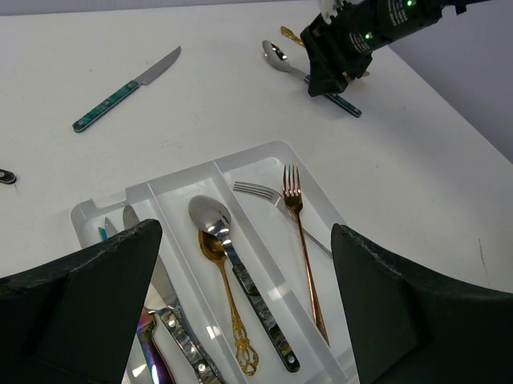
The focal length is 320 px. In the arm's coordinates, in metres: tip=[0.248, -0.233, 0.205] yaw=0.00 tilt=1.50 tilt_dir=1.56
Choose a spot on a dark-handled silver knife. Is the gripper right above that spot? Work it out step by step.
Dark-handled silver knife: at (171, 315)
Where the gripper would land: (200, 323)
Error right in the picture ≈ -0.028 m
Error up in the picture ≈ 0.003 m
Picture right, in the arm's axes = (cos(yaw), sin(yaw)) = (cos(0.00), sin(0.00)) = (1.000, 0.000)
Picture up, in the arm's axes = (-sin(yaw), cos(yaw)) = (0.000, 1.000)
Move = error right × picture right + error up × picture up = -0.028 × (1.000, 0.000) + 0.003 × (0.000, 1.000) = (-0.028, 0.003) m
Goal = tip + move = (0.248, -0.233) + (-0.028, 0.003) = (0.220, -0.230) m
Distance to move = √((-0.028)² + 0.003²) = 0.028 m
Lined up (within 0.02 m)? 0.028 ≥ 0.02, so no
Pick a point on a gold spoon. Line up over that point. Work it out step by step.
Gold spoon: at (246, 355)
Where the gripper would land: (200, 323)
Error right in the picture ≈ 0.044 m
Error up in the picture ≈ -0.027 m
Picture right, in the arm's axes = (cos(yaw), sin(yaw)) = (cos(0.00), sin(0.00)) = (1.000, 0.000)
Picture up, in the arm's axes = (-sin(yaw), cos(yaw)) = (0.000, 1.000)
Move = error right × picture right + error up × picture up = 0.044 × (1.000, 0.000) + (-0.027) × (0.000, 1.000) = (0.044, -0.027) m
Goal = tip + move = (0.248, -0.233) + (0.044, -0.027) = (0.292, -0.260) m
Distance to move = √(0.044² + (-0.027)²) = 0.052 m
Lined up before the move (within 0.02 m)? 0.052 ≥ 0.02, so no
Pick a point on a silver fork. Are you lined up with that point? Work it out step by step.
Silver fork: at (259, 191)
Where the gripper would land: (200, 323)
Error right in the picture ≈ 0.054 m
Error up in the picture ≈ 0.161 m
Picture right, in the arm's axes = (cos(yaw), sin(yaw)) = (cos(0.00), sin(0.00)) = (1.000, 0.000)
Picture up, in the arm's axes = (-sin(yaw), cos(yaw)) = (0.000, 1.000)
Move = error right × picture right + error up × picture up = 0.054 × (1.000, 0.000) + 0.161 × (0.000, 1.000) = (0.054, 0.161) m
Goal = tip + move = (0.248, -0.233) + (0.054, 0.161) = (0.302, -0.072) m
Distance to move = √(0.054² + 0.161²) = 0.170 m
Lined up (within 0.02 m)? 0.170 ≥ 0.02, so no
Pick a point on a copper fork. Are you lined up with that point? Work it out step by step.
Copper fork: at (292, 198)
Where the gripper would land: (200, 323)
Error right in the picture ≈ 0.092 m
Error up in the picture ≈ 0.146 m
Picture right, in the arm's axes = (cos(yaw), sin(yaw)) = (cos(0.00), sin(0.00)) = (1.000, 0.000)
Picture up, in the arm's axes = (-sin(yaw), cos(yaw)) = (0.000, 1.000)
Move = error right × picture right + error up × picture up = 0.092 × (1.000, 0.000) + 0.146 × (0.000, 1.000) = (0.092, 0.146) m
Goal = tip + move = (0.248, -0.233) + (0.092, 0.146) = (0.340, -0.087) m
Distance to move = √(0.092² + 0.146²) = 0.173 m
Lined up (within 0.02 m)? 0.173 ≥ 0.02, so no
